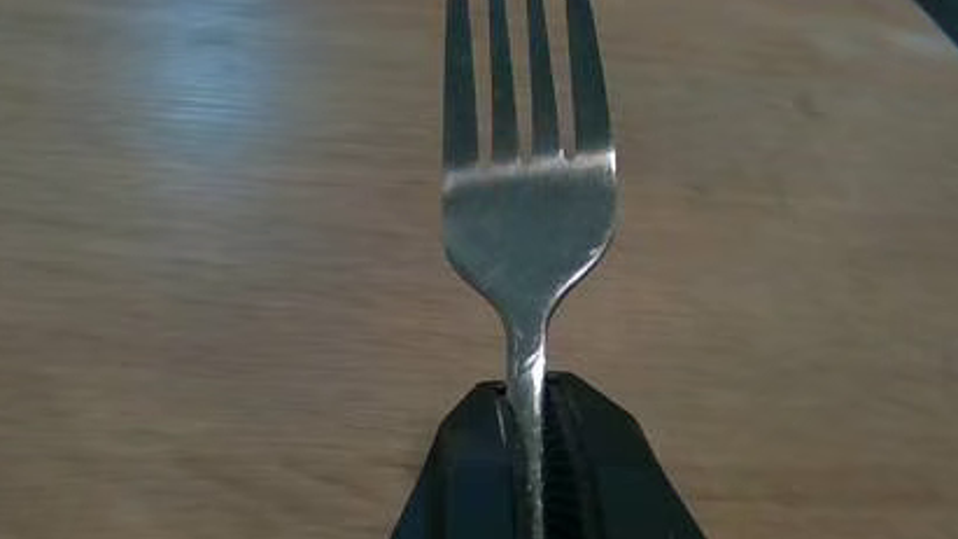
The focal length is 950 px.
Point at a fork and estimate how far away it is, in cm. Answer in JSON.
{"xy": [525, 215], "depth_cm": 12.3}
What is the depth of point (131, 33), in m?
0.258
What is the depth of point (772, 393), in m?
0.197
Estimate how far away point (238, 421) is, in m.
0.168
